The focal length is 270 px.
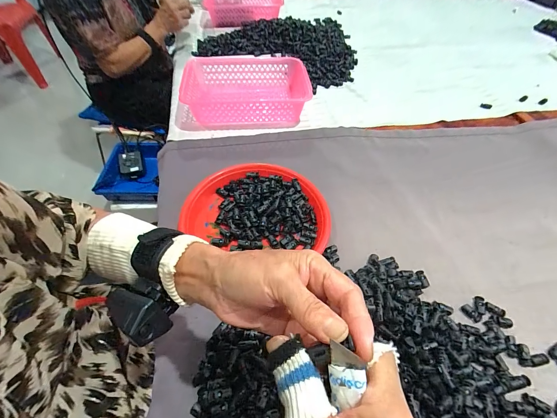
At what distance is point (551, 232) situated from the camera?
20.37 inches

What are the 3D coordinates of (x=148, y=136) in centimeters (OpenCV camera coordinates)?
(-50.1, -27.8, 104.1)

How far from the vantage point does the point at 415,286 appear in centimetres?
41.8

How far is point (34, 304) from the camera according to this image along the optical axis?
0.24m

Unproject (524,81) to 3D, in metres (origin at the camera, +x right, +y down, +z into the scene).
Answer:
(0.762, -0.395, 0.838)

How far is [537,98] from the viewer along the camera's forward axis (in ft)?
2.57

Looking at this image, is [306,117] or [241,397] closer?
[241,397]

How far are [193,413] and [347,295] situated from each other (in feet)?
0.90

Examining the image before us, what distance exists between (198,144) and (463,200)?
57.8 cm

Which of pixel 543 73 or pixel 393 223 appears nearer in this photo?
pixel 393 223

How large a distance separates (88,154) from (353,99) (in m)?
1.72

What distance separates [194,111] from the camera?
0.64 meters

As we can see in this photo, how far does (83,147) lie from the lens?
171.0 centimetres

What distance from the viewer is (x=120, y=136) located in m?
1.02

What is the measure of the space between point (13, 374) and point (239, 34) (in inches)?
42.08

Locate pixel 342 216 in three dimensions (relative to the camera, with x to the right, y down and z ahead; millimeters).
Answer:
(124, 15, 525)

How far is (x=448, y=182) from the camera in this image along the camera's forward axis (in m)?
0.56

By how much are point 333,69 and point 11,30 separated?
169.2 cm

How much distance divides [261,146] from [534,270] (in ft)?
1.88

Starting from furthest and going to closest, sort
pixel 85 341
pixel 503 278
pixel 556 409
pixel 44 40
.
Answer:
pixel 44 40
pixel 503 278
pixel 556 409
pixel 85 341

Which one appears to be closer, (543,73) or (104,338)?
(104,338)

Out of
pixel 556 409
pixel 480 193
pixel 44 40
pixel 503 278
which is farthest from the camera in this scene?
pixel 44 40

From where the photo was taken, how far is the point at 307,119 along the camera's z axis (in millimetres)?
705
